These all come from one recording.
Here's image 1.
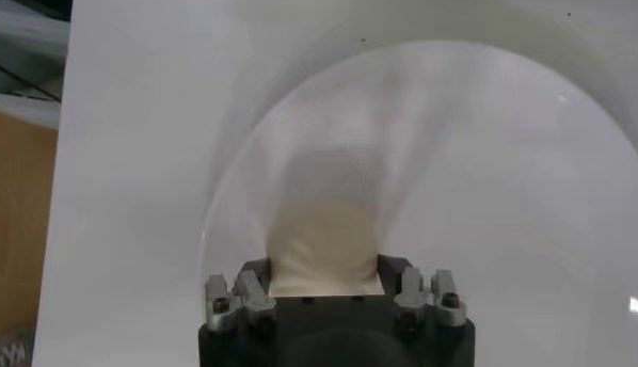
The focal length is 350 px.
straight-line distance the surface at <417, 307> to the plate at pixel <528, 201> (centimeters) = 15.5
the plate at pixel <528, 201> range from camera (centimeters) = 25.1
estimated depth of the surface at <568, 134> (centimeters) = 24.0
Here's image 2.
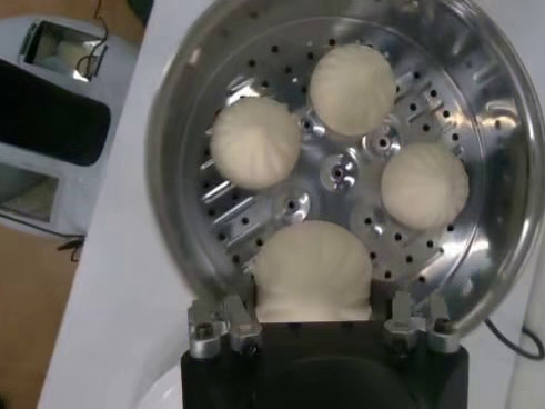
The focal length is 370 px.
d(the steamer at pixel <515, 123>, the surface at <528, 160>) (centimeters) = 3.1
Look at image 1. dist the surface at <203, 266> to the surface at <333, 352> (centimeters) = 12.4
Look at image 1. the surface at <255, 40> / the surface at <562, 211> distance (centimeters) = 25.0
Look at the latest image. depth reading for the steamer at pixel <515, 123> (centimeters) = 26.6
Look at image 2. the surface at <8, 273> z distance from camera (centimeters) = 120.6
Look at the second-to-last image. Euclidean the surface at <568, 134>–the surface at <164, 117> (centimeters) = 27.8
